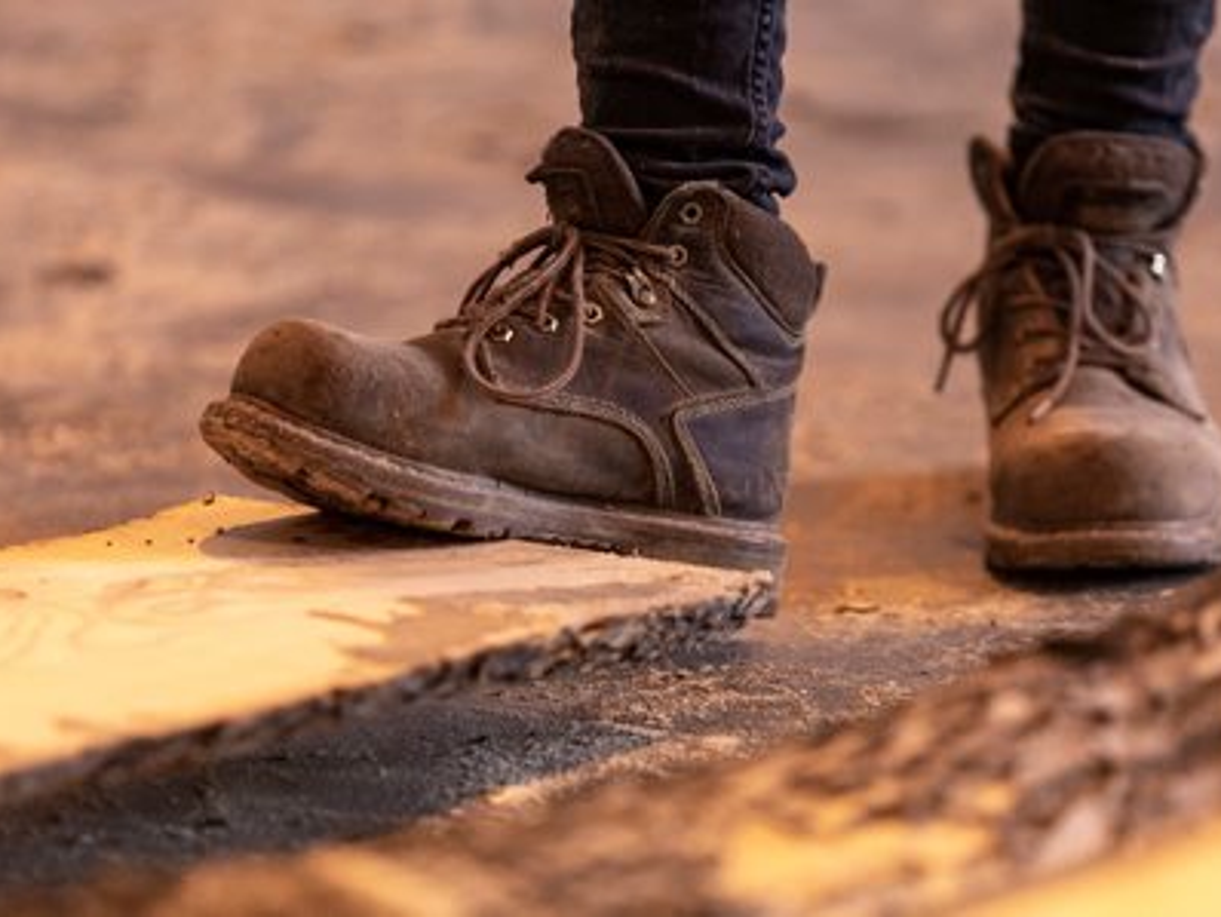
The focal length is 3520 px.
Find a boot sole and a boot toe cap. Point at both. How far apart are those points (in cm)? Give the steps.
Boot sole: pixel (464, 495), depth ≈ 157.2 cm
Boot toe cap: pixel (1109, 470), depth ≈ 179.3 cm
Difference across the image ≈ 31.6 cm
Depth difference = 179.3 − 157.2 = 22.1 cm
Distance = √(difference across the image² + depth difference²) = √(31.6² + 22.1²) = 38.6 cm
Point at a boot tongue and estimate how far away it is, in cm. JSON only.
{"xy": [1109, 182], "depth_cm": 186.7}
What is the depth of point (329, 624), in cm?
139.4
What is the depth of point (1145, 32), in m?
1.861
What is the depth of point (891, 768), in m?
1.147
